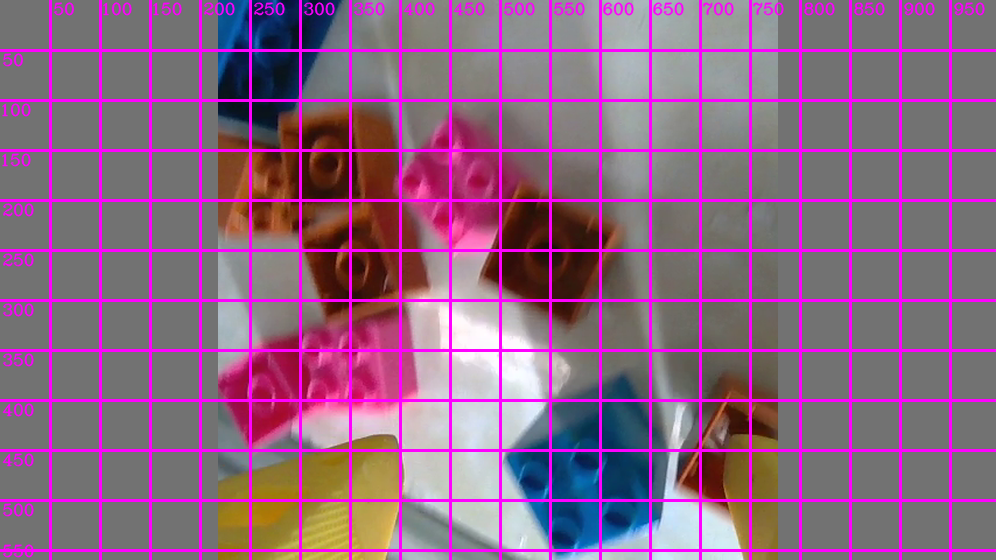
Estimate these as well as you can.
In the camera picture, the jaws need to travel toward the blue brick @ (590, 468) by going down.
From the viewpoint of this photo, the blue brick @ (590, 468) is 11cm away.
